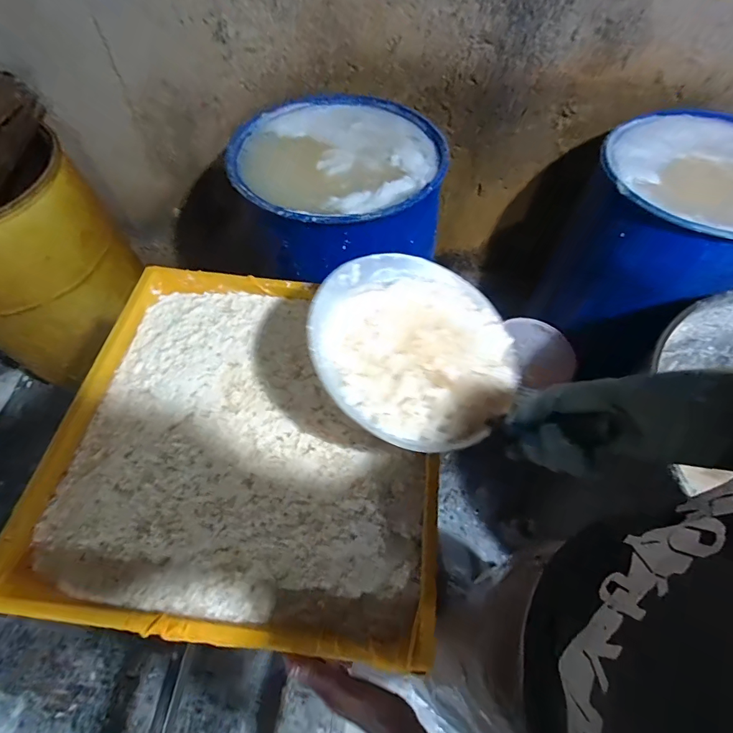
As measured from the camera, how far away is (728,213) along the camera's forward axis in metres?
1.05

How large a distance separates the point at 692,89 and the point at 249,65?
52.12 inches

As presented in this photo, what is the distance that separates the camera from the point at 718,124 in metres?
1.19

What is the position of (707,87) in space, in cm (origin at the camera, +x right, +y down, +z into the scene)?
(103.2, -84.4, 123.3)

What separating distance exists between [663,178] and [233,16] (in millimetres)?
1214

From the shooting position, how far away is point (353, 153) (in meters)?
1.11

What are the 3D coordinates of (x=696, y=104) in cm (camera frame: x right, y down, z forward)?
(102.1, -81.1, 126.1)

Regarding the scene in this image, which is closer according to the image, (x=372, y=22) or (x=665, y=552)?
(x=665, y=552)

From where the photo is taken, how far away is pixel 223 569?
53.0cm

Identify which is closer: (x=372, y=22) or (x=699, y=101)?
(x=372, y=22)

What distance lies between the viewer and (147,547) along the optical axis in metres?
0.54

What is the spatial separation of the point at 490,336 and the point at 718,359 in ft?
3.32

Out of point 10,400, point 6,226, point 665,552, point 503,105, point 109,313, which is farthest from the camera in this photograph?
point 10,400

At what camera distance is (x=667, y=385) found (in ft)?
1.39

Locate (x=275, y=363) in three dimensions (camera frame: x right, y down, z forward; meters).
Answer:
(-0.153, -0.005, 0.690)

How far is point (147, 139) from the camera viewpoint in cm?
137.2

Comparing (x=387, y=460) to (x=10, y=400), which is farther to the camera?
(x=10, y=400)

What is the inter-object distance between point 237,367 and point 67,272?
2.904ft

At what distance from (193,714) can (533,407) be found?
1.39 m

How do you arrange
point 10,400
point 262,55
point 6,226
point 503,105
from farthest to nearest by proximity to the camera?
point 10,400 → point 503,105 → point 262,55 → point 6,226

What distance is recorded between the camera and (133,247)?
1.73 m

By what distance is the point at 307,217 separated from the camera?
37.18 inches
